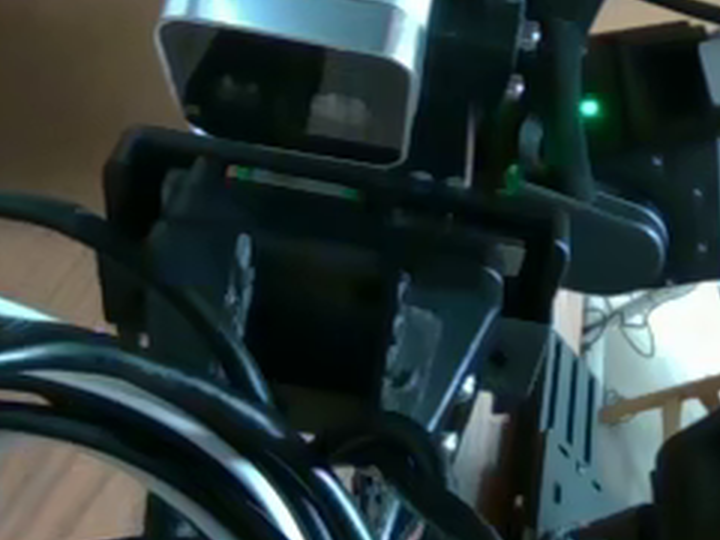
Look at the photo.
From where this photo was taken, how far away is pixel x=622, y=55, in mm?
around 298 mm

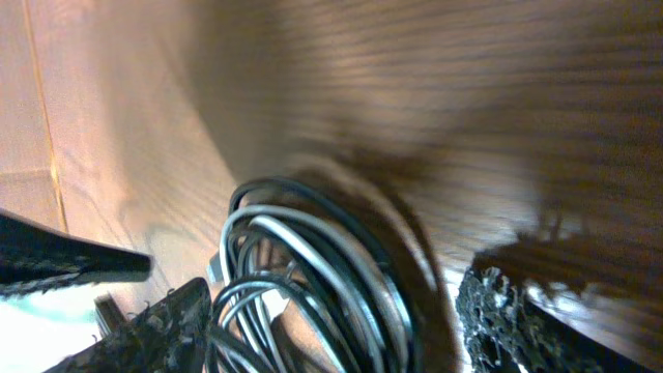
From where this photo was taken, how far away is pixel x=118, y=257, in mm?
around 144 mm

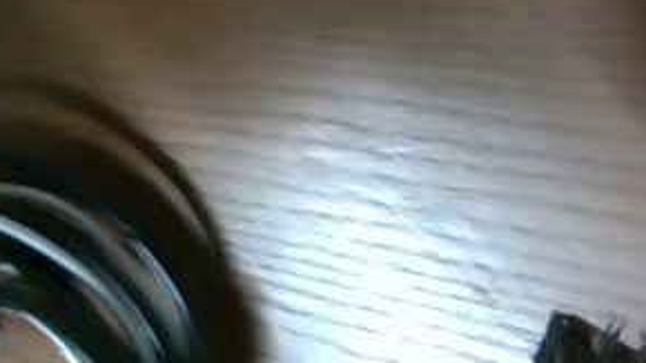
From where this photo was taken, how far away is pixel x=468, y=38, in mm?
around 140 mm

